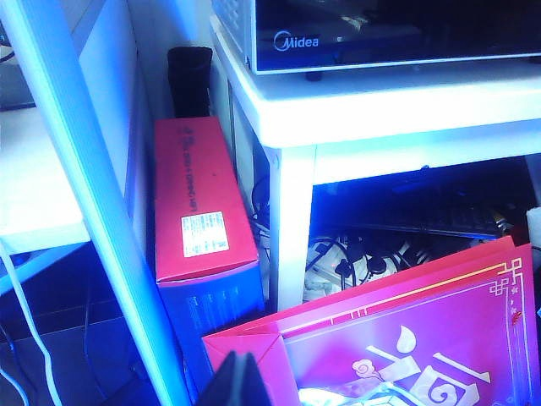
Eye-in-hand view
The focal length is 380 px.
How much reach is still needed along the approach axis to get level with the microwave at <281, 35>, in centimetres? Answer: 27.8 centimetres or so.
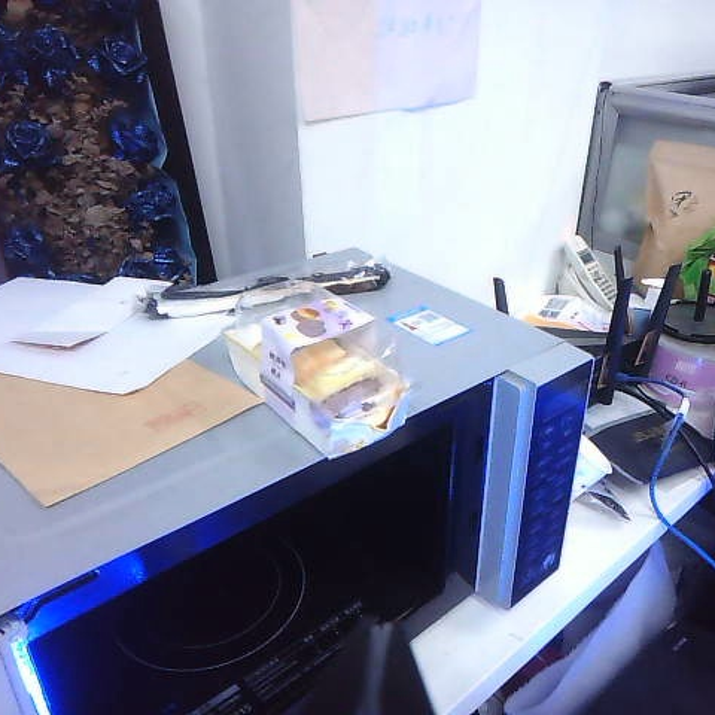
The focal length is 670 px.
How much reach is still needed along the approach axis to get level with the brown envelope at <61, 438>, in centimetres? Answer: 26.8 centimetres or so.
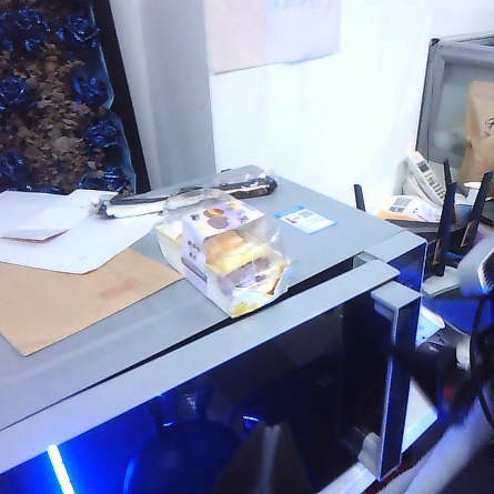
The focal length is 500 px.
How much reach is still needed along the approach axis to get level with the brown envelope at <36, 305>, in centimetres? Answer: 26.8 centimetres or so.
